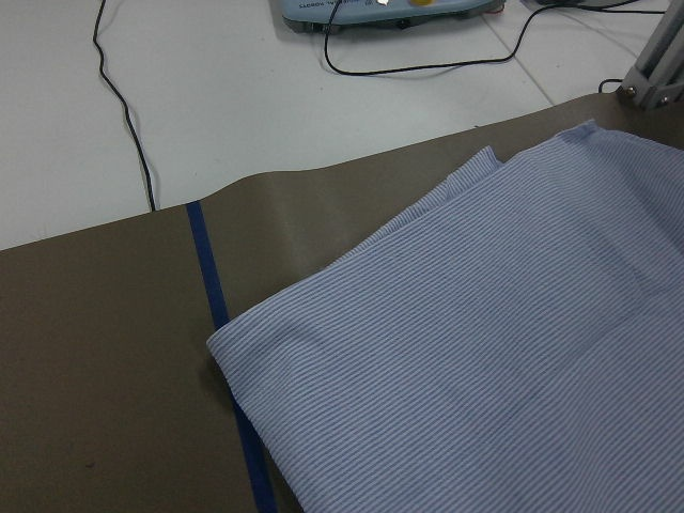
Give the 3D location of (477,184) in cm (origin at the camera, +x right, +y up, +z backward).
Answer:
(10.0, 5.6, -36.9)

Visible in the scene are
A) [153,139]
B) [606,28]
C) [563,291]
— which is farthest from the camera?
[606,28]

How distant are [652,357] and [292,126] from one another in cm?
40.4

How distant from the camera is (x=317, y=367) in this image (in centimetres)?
28.6

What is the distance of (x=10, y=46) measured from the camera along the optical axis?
620 mm

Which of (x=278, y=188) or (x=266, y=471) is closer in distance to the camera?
(x=266, y=471)

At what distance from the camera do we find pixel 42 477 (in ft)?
0.87

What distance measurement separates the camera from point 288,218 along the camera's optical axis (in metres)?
0.36

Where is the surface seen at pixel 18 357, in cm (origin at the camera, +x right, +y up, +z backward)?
(-19.6, -6.0, -30.0)

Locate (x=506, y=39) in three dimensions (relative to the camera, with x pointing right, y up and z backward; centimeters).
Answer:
(20.7, 28.0, -63.0)

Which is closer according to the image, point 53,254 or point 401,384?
point 401,384

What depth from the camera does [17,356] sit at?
0.30 m

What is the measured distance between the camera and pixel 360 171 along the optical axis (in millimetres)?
379

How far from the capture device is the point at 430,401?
0.29 meters

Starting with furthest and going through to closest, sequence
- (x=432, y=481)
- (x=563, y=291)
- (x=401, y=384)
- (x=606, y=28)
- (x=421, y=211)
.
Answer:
(x=606, y=28)
(x=421, y=211)
(x=563, y=291)
(x=401, y=384)
(x=432, y=481)

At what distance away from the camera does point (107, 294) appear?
323 millimetres

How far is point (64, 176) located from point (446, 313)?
1.374ft

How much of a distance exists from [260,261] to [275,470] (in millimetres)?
134

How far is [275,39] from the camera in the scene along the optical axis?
24.67 inches

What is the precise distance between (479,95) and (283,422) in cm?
45.7

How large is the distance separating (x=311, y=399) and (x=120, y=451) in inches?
4.30

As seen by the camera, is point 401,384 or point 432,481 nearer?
point 432,481

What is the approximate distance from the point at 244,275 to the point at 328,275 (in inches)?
2.43
